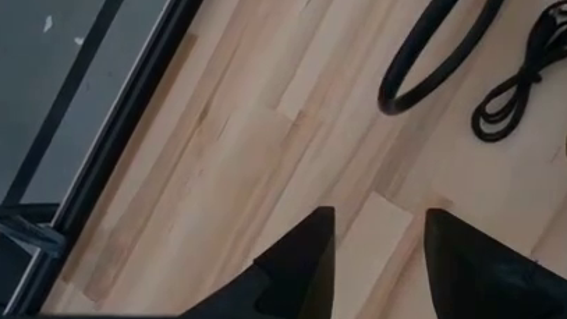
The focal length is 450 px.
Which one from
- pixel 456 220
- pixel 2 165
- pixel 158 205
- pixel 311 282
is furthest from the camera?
pixel 2 165

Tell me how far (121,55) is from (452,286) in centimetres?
171.0

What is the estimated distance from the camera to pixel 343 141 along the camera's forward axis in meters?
0.404

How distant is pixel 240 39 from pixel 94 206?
0.237m

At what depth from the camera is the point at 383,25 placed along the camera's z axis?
39.9 cm

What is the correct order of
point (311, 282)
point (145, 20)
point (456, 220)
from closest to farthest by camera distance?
1. point (311, 282)
2. point (456, 220)
3. point (145, 20)

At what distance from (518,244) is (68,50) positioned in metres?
1.768

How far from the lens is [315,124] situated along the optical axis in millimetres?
417

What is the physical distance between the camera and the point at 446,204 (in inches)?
14.27

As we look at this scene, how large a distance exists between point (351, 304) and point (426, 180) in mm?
126

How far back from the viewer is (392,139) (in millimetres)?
386

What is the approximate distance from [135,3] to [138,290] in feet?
4.581

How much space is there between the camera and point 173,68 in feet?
1.600

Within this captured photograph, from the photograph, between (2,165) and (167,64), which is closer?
(167,64)

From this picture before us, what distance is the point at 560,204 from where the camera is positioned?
1.069ft

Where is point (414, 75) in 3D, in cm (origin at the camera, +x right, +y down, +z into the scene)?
(11.5, -7.3, 38.3)

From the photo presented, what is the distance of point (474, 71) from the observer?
1.188ft

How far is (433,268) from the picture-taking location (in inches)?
3.71

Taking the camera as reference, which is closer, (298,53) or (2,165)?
(298,53)

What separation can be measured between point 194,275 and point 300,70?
0.223 meters

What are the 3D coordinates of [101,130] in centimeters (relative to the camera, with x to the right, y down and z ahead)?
(-18.8, -3.1, 50.0)

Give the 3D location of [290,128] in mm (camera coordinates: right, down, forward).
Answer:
(8, -29, 427)

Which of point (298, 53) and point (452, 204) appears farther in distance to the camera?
point (298, 53)
